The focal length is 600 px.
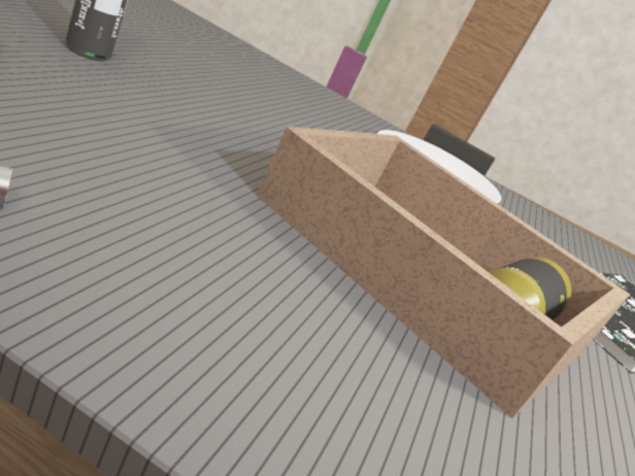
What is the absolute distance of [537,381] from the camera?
0.425 m

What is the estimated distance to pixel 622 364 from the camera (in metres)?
0.611

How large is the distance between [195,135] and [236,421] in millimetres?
389

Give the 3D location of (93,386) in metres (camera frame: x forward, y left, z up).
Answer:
(0.299, 0.113, -0.075)

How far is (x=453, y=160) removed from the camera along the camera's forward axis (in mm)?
977

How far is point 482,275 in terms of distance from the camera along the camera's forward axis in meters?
0.444

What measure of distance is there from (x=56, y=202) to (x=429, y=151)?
67.3cm

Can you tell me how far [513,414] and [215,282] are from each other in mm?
238

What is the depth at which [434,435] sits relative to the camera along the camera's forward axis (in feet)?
1.261

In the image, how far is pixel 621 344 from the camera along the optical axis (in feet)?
2.029

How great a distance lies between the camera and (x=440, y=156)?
0.977 meters

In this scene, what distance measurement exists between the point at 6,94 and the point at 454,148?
1.544 m

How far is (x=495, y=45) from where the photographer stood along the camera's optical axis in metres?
2.486

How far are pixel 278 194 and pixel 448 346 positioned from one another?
20.9cm

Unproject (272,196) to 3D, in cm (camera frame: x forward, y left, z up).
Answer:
(56.2, 4.2, 3.9)

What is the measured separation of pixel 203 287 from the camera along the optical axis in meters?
0.411

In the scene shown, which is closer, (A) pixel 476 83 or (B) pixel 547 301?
(B) pixel 547 301

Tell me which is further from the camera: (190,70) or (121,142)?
(190,70)

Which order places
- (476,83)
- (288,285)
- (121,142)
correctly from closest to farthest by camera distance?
(288,285), (121,142), (476,83)

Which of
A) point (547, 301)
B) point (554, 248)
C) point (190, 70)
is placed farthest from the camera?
point (190, 70)

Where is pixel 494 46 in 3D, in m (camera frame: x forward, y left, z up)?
(2.488, -0.738, 0.799)

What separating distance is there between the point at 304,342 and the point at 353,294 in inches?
3.84
